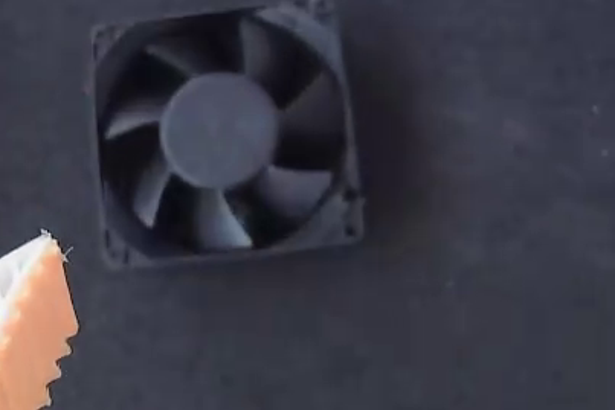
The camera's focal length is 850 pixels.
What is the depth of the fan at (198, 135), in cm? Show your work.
Real span ≈ 9.1 cm
Edges: (100, 146), (349, 120)
Apparent span = √((349 - 100)² + (146 - 120)²) = 250 px
Distance from the camera = focal length × real span / apparent span = 850 × 9.1 / 250 = 30.9 cm
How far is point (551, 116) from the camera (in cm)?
33.0
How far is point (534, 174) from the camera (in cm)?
32.6
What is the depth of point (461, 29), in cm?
33.6
